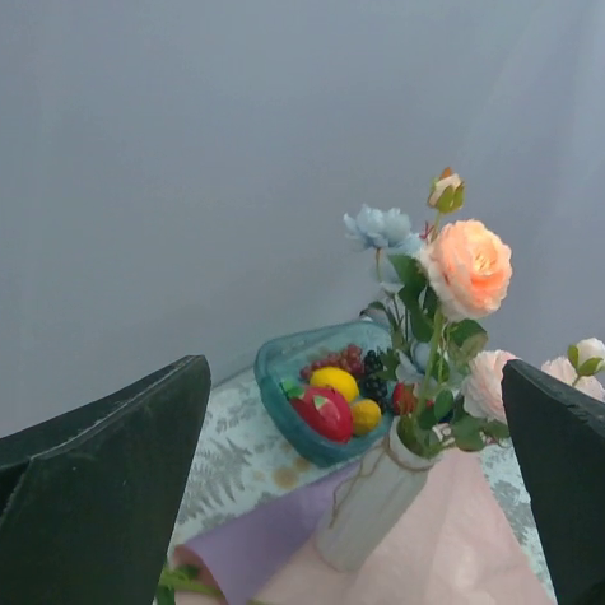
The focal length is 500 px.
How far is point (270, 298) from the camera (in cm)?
83.0
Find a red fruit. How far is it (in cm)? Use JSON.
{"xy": [324, 408], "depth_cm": 77.1}
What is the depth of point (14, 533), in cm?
6.5
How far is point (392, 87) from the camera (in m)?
0.730
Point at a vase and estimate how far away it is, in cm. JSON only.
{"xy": [372, 499], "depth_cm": 60.2}
